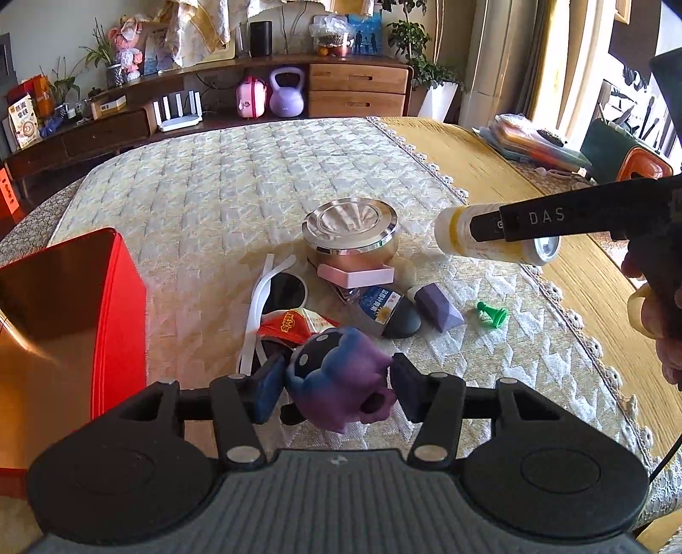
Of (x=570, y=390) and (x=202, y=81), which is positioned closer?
(x=570, y=390)

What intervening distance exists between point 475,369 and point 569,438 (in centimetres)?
16.1

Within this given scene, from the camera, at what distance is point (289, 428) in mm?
173

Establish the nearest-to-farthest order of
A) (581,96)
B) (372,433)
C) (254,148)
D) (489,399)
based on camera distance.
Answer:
(489,399)
(372,433)
(254,148)
(581,96)

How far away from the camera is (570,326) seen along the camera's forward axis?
233 mm

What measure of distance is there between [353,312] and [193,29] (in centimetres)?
180.2

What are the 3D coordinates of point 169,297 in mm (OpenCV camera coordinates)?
(-137, 11, 236)

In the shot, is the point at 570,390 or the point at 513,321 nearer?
the point at 570,390

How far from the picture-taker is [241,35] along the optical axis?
127.8 cm

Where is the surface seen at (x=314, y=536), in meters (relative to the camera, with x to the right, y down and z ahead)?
(-0.004, 0.040, 0.039)

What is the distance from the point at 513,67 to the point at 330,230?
1775 mm

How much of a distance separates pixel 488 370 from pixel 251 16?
5.800 feet

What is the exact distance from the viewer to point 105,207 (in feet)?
1.07

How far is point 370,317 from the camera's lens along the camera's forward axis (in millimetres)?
217

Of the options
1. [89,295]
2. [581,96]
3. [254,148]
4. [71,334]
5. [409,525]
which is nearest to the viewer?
[409,525]

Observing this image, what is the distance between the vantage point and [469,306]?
246 mm

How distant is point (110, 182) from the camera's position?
0.36 meters

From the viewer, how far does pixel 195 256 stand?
27.0 centimetres

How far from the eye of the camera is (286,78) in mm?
1356

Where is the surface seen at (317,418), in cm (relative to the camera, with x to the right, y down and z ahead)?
(-0.9, 6.0, 13.4)

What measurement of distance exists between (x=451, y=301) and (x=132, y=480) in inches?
9.66

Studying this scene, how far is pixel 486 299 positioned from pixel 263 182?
277mm

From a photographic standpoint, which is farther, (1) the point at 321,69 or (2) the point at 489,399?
(1) the point at 321,69
